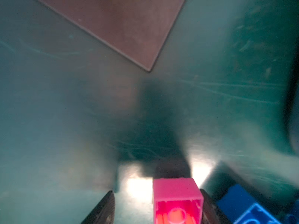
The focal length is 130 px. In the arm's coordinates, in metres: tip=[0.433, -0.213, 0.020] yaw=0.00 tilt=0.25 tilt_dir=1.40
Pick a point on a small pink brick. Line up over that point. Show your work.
Small pink brick: pixel (177, 200)
Going straight down, the gripper lands at: (155, 191)
Offset right in the image: about 0.014 m
Offset up in the image: about 0.004 m
Image right, in the arm's axes = (cos(yaw), sin(yaw)) = (cos(0.00), sin(0.00)) = (1.000, 0.000)
Image up, in the arm's axes = (-sin(yaw), cos(yaw)) = (0.000, 1.000)
Move = offset right * image right + offset up * image up = 0.014 * (1.000, 0.000) + 0.004 * (0.000, 1.000) = (0.014, 0.004) m
New position = tip + move = (0.433, -0.213) + (0.014, 0.004) = (0.447, -0.209) m
Distance to move = sqrt(0.014^2 + 0.004^2) = 0.015 m
Lined up before the move (within 0.02 m)? 0.015 < 0.02, so yes
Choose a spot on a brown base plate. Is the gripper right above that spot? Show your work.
Brown base plate: pixel (124, 29)
Going straight down, the gripper lands at: (155, 191)
Offset right in the image: about -0.018 m
Offset up in the image: about 0.102 m
Image right, in the arm's axes = (cos(yaw), sin(yaw)) = (cos(0.00), sin(0.00)) = (1.000, 0.000)
Image up, in the arm's axes = (-sin(yaw), cos(yaw)) = (0.000, 1.000)
Move = offset right * image right + offset up * image up = -0.018 * (1.000, 0.000) + 0.102 * (0.000, 1.000) = (-0.018, 0.102) m
New position = tip + move = (0.433, -0.213) + (-0.018, 0.102) = (0.415, -0.111) m
Distance to move = sqrt((-0.018)^2 + 0.102^2) = 0.104 m
Lined up (within 0.02 m)? 0.104 >= 0.02, so no
